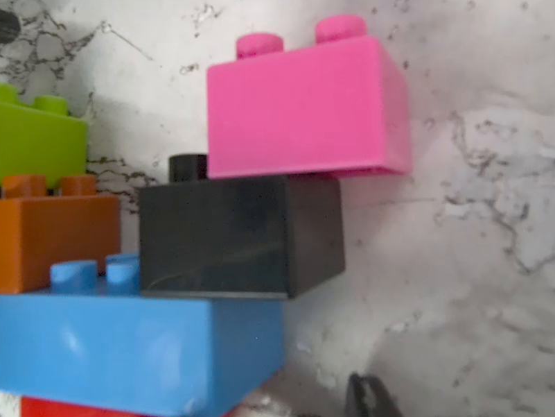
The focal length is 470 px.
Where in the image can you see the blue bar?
(121,352)

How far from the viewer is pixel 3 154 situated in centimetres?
10.6

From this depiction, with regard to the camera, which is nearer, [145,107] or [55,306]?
[55,306]

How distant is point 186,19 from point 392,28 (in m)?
0.056

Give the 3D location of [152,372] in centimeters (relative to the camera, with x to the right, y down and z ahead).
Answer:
(-2.2, 2.6, 8.5)

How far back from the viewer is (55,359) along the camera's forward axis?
0.094 m

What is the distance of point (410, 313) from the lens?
100mm

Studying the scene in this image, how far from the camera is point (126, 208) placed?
12.9 cm

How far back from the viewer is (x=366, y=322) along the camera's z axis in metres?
0.104

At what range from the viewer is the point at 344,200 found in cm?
10.5

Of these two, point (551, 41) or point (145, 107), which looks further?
point (145, 107)

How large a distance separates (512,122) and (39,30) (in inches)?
5.45

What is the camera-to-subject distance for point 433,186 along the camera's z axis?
0.320 ft

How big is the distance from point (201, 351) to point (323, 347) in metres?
0.036

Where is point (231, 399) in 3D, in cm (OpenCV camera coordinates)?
(-0.8, 3.1, 8.7)

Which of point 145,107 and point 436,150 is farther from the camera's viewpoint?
point 145,107

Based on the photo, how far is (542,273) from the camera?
0.091 m
